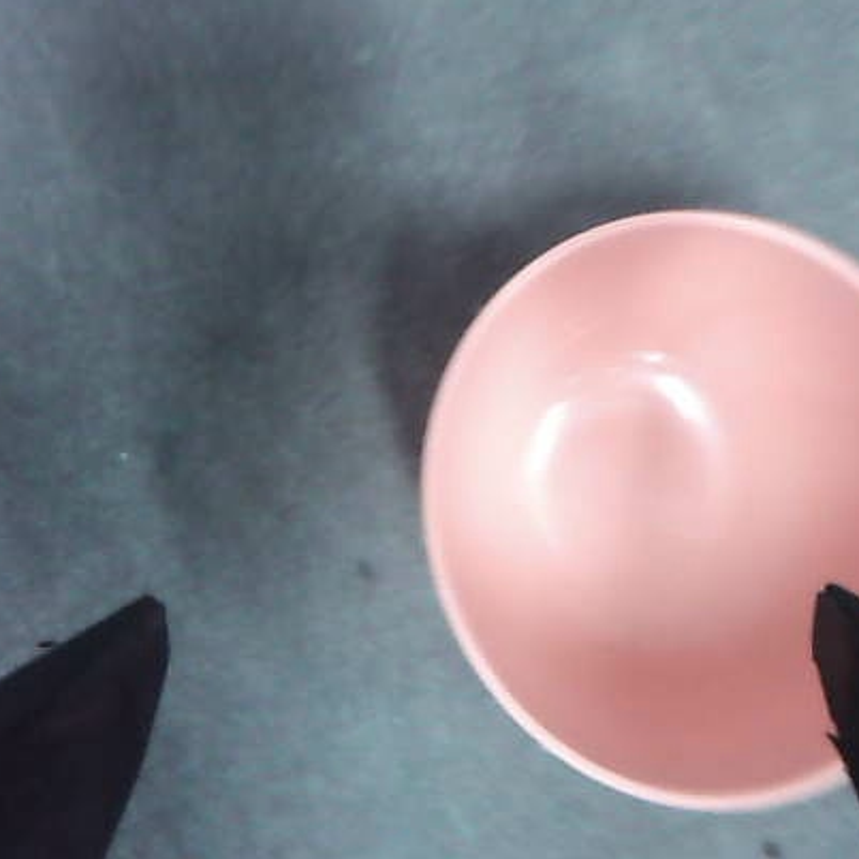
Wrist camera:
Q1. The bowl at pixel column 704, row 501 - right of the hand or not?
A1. yes

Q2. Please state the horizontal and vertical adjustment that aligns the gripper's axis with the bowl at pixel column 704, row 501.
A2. 54 millimeters to the right, then 46 millimeters down

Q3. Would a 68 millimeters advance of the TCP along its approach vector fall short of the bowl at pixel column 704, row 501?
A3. yes

